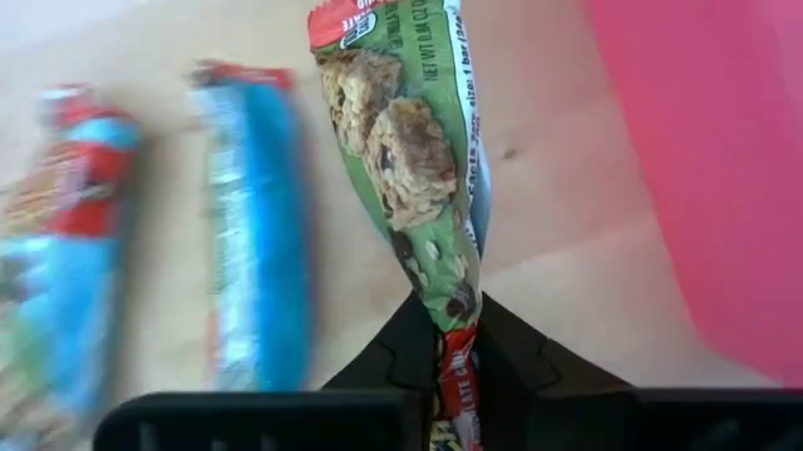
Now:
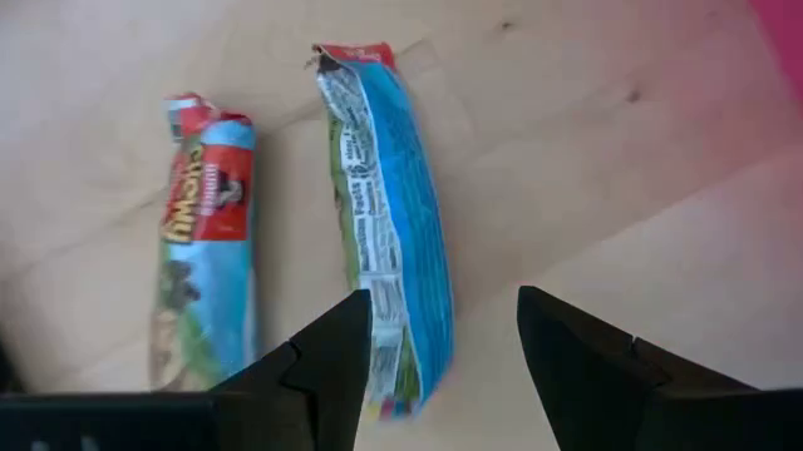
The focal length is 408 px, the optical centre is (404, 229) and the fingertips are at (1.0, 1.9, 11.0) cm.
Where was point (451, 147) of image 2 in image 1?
[334, 178]
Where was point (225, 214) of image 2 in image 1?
[84, 212]
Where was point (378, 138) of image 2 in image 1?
[251, 160]
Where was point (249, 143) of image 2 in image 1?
[127, 143]
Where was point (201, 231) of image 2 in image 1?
[52, 226]
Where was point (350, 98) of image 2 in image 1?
[232, 115]
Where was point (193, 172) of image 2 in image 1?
[57, 164]
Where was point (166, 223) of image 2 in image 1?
[13, 213]
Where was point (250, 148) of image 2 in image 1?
[128, 148]
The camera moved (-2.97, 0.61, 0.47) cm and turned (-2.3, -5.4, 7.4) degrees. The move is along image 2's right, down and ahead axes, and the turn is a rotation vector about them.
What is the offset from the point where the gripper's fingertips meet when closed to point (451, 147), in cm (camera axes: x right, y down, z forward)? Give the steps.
Same point in image 1: (334, 178)
Lens distortion: small
With the camera's turn undone = (334, 178) rotated by (2.3, 5.4, -7.4) degrees = (366, 169)
Shift in x = 366 - 451 = -85 px
Pixels from centre = 366 - 404 = -38 px
Depth = (focal length * move right - pixels from centre * move ahead) / shift = (408 * (-2.97) - (-38) * 0.47) / (-85) = (-1211.76 - (-17.86)) / (-85) = -1193.9 / (-85) = 14.0 cm
Right of the camera = (x - centre x) * depth / focal length = (451 - 404) * 14.0 / 408 = 1.6 cm
Down from the camera = (y - centre y) * depth / focal length = (147 - 229) * 14.0 / 408 = -2.8 cm
Offset = (right, down, depth) - fingertips = (1.6, -2.8, 14.0) - (1.0, 1.9, 11.0) = (0.6, -4.7, 3.0) cm
Between the fingers? no
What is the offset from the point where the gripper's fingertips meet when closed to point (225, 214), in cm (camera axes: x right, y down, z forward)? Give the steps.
Same point in image 1: (84, 212)
Lens distortion: small
With the camera's turn undone = (84, 212) rotated by (2.3, 5.4, -7.4) degrees = (141, 234)
Shift in x = 141 - 225 = -84 px
Pixels from centre = 141 - 404 = -263 px
Depth = (focal length * move right - pixels from centre * move ahead) / shift = (408 * (-2.97) - (-263) * 0.47) / (-84) = (-1211.76 - (-123.61)) / (-84) = -1088.15 / (-84) = 13.0 cm
Right of the camera = (x - centre x) * depth / focal length = (225 - 404) * 13.0 / 408 = -5.7 cm
Down from the camera = (y - centre y) * depth / focal length = (214 - 229) * 13.0 / 408 = -0.5 cm
Offset = (right, down, depth) - fingertips = (-5.7, -0.5, 13.0) - (1.0, 1.9, 11.0) = (-6.7, -2.4, 2.0) cm
Between the fingers? no
